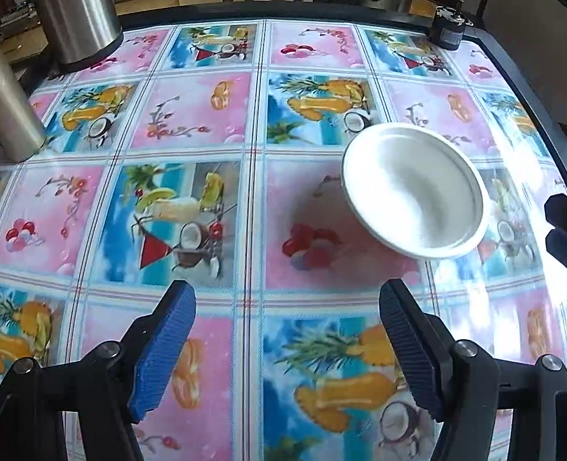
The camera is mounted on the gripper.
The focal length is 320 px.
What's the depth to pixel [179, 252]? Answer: 9.8 inches
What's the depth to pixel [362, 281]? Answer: 9.5 inches
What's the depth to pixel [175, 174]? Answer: 11.3 inches
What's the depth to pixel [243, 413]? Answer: 7.7 inches
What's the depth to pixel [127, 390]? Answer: 2.6 inches
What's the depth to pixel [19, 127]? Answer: 10.4 inches
